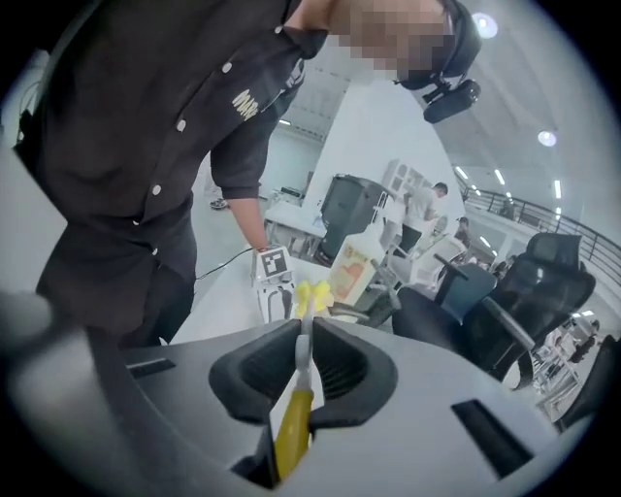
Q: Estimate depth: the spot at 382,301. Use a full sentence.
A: The spot at 382,301 is at a depth of 24 centimetres.
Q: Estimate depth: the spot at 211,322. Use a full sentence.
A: The spot at 211,322 is at a depth of 28 centimetres.
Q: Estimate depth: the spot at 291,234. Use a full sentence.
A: The spot at 291,234 is at a depth of 118 centimetres.
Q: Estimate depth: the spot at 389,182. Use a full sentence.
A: The spot at 389,182 is at a depth of 237 centimetres.
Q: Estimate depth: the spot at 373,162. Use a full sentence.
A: The spot at 373,162 is at a depth of 241 centimetres.
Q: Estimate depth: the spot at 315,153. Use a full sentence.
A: The spot at 315,153 is at a depth of 384 centimetres.
